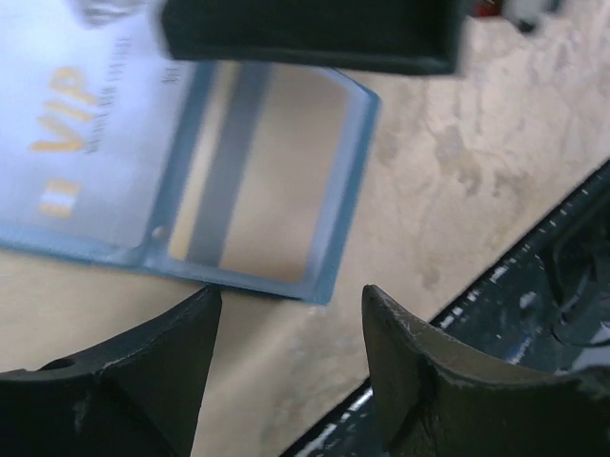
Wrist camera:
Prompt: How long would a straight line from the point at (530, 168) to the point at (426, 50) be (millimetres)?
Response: ~220 mm

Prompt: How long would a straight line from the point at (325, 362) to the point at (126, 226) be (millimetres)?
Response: ~115 mm

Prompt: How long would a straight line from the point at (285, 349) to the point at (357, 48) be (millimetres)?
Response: ~135 mm

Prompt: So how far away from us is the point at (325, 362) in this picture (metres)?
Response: ~0.185 m

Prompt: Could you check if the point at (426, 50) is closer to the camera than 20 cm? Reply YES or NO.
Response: YES

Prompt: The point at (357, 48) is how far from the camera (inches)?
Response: ~3.1 in

